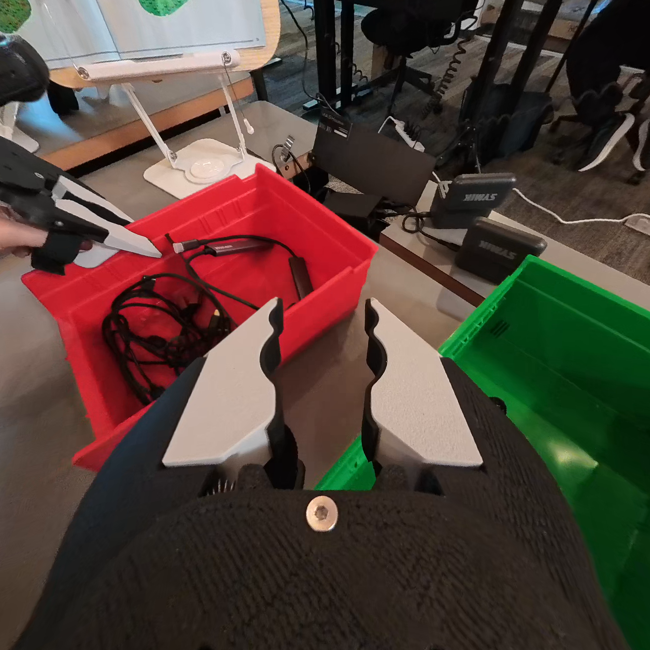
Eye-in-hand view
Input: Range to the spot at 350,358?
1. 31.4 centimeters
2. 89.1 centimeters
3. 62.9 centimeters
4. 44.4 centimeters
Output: 1
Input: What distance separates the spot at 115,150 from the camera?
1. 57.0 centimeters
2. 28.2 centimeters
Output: 1
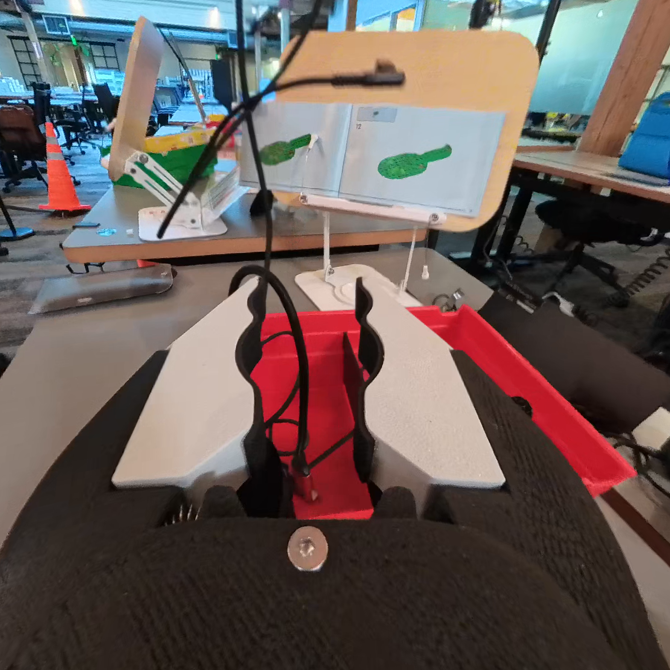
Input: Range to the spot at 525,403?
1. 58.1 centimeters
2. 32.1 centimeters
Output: 2
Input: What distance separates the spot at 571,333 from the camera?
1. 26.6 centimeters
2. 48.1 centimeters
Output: 2
